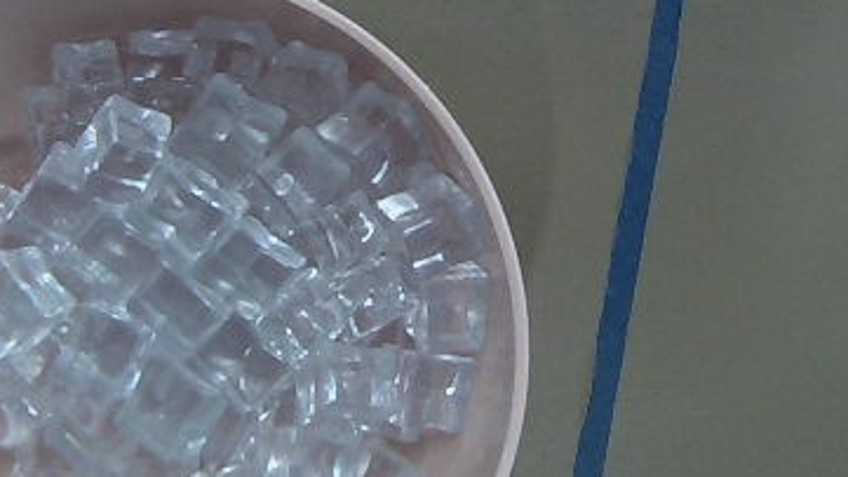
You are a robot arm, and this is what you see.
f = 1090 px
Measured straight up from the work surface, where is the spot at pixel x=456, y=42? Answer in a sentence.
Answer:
It's 0 mm up.
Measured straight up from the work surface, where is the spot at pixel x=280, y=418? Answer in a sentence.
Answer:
Its height is 53 mm.
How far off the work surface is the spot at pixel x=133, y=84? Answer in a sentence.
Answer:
Its height is 48 mm.
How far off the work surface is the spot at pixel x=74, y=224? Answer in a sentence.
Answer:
Its height is 55 mm.
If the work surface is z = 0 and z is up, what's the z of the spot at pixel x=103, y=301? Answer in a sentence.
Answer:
Its height is 56 mm.
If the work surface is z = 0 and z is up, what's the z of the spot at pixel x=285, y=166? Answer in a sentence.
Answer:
It's 56 mm up.
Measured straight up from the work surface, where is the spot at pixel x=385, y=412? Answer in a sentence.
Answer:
It's 48 mm up.
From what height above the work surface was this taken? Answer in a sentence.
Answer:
The camera is at 371 mm.
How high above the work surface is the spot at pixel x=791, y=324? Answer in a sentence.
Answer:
It's 0 mm up.
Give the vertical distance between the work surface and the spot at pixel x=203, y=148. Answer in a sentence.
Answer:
It's 55 mm up.
